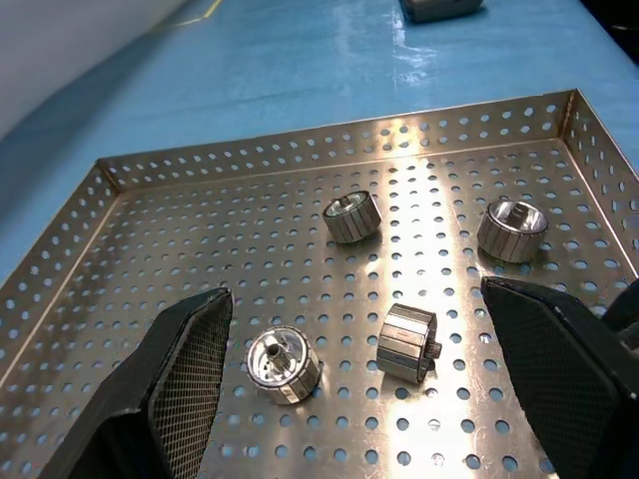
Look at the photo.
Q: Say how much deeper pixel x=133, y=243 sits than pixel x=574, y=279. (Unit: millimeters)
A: About 85mm.
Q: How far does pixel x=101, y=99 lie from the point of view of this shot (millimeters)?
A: About 509mm.
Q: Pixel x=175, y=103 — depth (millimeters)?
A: About 460mm.
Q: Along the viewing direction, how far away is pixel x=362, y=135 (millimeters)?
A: About 304mm.
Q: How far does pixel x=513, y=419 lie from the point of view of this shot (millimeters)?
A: About 176mm.
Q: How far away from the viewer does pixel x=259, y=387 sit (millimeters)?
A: About 210mm.
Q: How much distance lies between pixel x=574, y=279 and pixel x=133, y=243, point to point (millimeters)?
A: About 306mm.
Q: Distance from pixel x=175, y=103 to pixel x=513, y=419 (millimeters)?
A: About 455mm.
